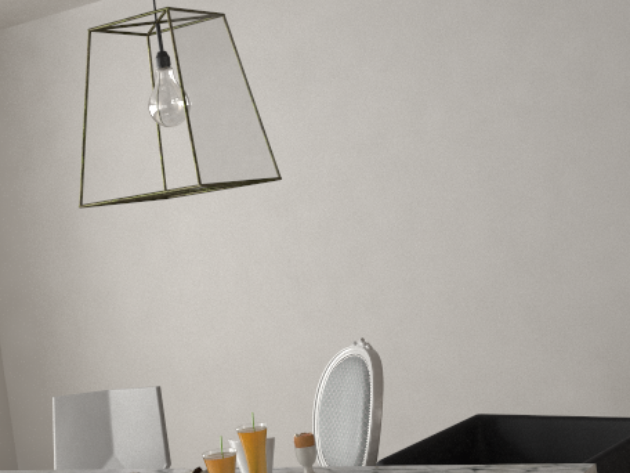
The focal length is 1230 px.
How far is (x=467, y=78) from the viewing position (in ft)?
16.6

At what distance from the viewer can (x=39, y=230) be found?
625 cm

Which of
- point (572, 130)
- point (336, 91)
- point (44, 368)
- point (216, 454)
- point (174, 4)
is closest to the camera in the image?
point (216, 454)

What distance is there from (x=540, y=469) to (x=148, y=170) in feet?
11.7

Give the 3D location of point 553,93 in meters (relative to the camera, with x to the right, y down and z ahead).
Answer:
(0.93, -0.56, 4.90)

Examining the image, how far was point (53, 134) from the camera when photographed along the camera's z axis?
6.15m

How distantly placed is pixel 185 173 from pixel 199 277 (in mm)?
496

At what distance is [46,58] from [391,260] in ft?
7.01

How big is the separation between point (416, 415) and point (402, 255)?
2.26 feet

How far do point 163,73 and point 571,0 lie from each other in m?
2.73

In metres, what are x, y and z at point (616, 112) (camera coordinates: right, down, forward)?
(1.14, -0.47, 4.79)

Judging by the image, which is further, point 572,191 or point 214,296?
point 214,296

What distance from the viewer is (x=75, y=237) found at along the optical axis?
20.1ft

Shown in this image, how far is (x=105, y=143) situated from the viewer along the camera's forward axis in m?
5.99

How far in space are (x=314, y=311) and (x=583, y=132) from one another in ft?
4.69

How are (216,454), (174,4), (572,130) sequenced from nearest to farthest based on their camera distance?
(216,454), (572,130), (174,4)

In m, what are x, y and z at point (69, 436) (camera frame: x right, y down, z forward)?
(-0.76, 0.62, 3.74)

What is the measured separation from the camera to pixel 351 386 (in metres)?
3.32

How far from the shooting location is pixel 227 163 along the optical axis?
242 centimetres

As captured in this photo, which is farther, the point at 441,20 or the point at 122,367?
the point at 122,367

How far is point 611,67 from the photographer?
479 centimetres

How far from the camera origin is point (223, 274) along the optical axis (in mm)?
5723

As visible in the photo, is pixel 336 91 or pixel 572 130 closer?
pixel 572 130
